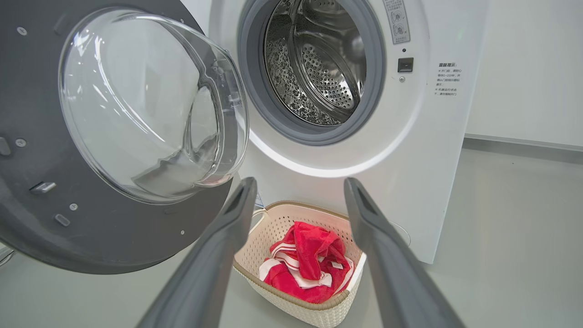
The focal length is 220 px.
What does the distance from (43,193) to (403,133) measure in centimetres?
46.6

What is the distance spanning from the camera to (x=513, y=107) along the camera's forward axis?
0.714m

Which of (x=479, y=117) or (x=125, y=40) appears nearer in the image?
(x=125, y=40)

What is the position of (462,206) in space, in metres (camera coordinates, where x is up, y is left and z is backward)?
(-0.089, -0.528, -0.670)

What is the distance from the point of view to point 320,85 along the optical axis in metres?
0.803

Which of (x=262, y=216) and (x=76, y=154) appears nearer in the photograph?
(x=76, y=154)

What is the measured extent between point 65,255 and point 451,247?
74.0cm

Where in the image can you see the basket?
(291, 300)

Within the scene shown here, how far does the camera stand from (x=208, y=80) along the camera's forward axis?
32.4 centimetres

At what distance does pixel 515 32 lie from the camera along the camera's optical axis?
24.07 inches

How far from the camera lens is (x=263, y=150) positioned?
0.597 meters

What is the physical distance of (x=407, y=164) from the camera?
402 millimetres

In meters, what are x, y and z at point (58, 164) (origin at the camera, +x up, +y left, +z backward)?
(0.011, 0.216, -0.204)

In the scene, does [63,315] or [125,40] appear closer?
[125,40]

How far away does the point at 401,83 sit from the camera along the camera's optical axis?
0.352 meters

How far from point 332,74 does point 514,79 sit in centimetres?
57.1

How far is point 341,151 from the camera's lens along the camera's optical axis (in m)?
0.482

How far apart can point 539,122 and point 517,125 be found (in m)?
0.057
